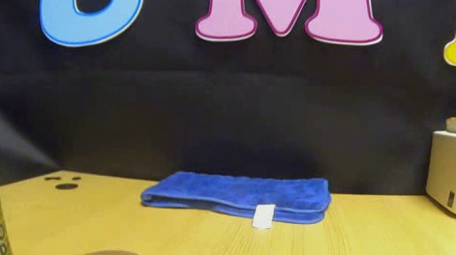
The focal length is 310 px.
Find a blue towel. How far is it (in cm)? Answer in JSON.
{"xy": [226, 194], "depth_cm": 62.4}
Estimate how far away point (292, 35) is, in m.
0.612
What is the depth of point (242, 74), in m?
0.664
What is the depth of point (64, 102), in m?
0.780
